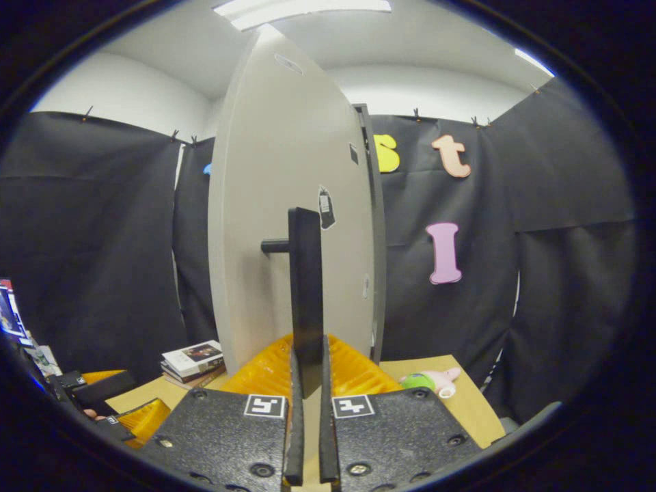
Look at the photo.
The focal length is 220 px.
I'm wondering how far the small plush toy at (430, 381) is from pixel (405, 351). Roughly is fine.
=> roughly 0.42 metres
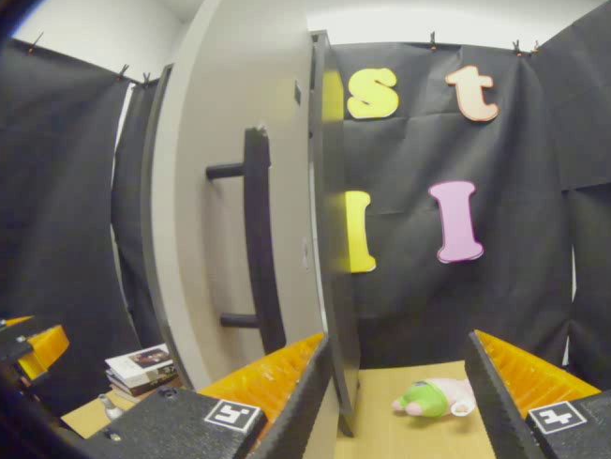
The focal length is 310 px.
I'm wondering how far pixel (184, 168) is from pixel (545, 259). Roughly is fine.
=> roughly 1.05 metres
